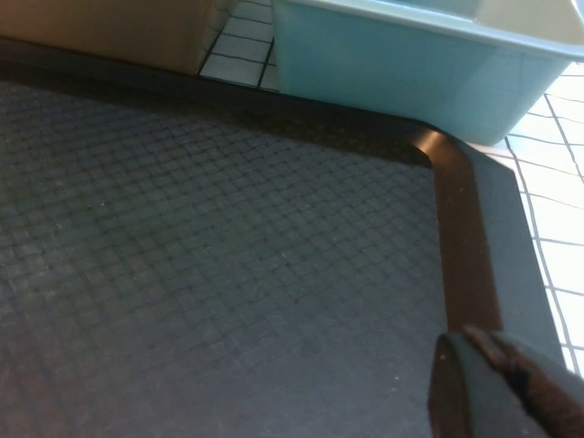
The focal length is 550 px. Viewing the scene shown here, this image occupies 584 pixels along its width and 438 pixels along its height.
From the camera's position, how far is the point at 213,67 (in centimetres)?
40.9

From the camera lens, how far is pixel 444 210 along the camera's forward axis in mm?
325

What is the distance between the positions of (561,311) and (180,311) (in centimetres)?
19.3

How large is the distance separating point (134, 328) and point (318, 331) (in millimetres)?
83

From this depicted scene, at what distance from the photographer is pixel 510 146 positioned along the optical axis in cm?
39.8

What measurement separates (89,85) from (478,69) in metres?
0.249

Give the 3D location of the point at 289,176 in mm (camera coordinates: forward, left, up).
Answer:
(332, 1, 26)

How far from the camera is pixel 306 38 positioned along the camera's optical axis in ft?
1.139

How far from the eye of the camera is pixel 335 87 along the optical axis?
1.227 ft

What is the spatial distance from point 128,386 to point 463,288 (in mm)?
163

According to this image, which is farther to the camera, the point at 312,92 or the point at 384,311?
the point at 312,92

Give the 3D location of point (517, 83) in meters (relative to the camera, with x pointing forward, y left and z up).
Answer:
(0.341, -0.135, 0.081)

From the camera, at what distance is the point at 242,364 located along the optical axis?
0.236 m

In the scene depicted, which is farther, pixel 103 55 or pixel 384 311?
pixel 103 55

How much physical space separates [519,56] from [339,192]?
128 mm

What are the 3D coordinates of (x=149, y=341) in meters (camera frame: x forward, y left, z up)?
(0.237, 0.062, -0.054)

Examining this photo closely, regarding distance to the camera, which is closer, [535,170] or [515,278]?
[515,278]

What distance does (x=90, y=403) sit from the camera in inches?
8.42

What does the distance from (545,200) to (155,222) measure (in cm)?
24.1

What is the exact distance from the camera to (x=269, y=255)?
0.284 metres

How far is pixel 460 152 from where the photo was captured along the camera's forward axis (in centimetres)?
35.0
